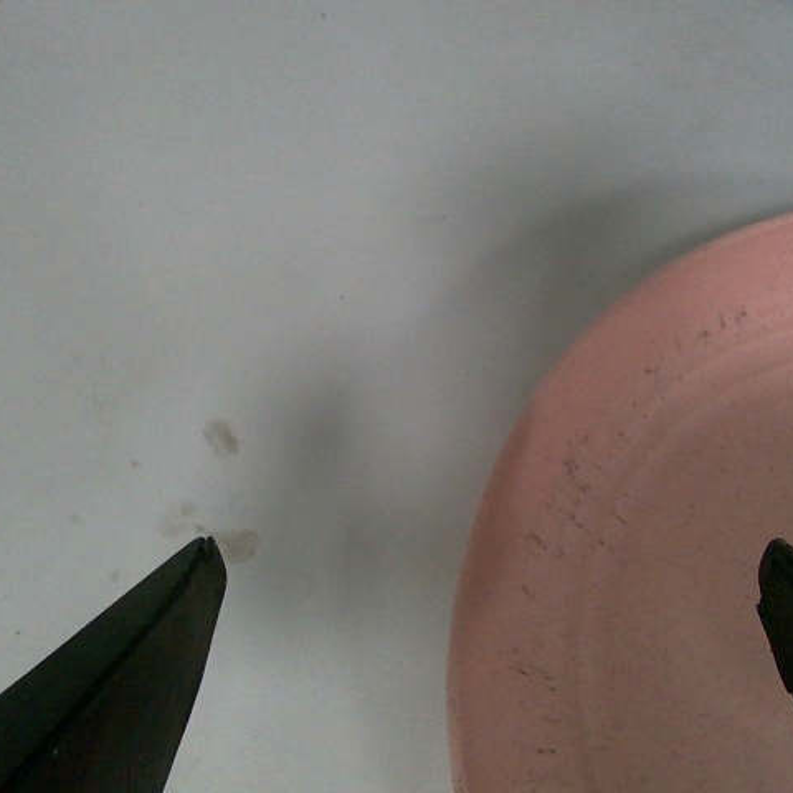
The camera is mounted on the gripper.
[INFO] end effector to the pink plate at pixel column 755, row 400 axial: 0.07 m
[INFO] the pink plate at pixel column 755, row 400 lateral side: Right
